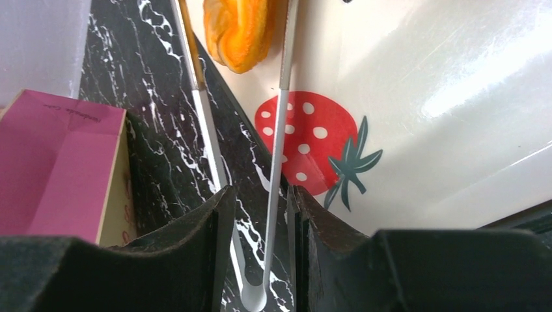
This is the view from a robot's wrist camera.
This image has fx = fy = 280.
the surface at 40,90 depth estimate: 51.3 cm
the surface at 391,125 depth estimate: 13.8 cm
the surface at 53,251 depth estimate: 3.5 cm
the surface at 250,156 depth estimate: 22.2 cm
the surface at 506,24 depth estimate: 10.3 cm
